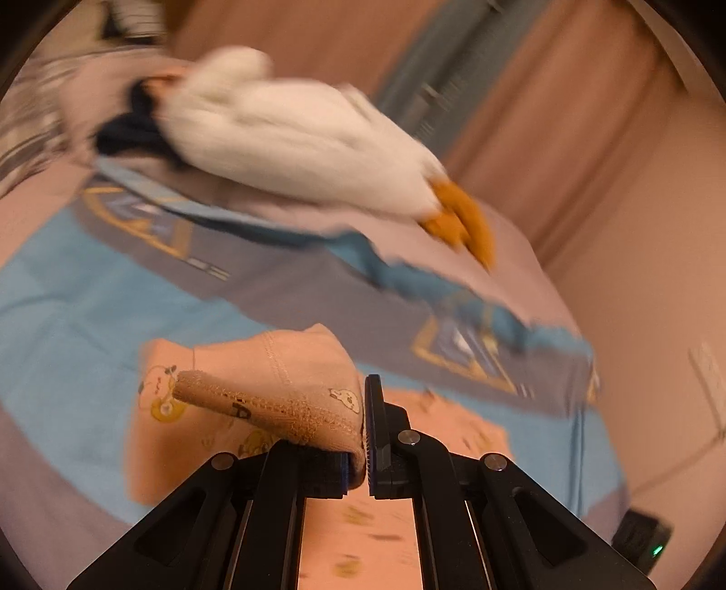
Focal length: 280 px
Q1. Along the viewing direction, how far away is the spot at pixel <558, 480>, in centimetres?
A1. about 33.2 cm

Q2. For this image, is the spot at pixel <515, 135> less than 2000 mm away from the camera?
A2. yes

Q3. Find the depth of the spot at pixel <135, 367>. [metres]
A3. about 0.199 m

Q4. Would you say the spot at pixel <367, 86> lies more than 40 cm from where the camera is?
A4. yes

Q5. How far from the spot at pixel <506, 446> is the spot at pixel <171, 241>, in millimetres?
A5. about 567 mm

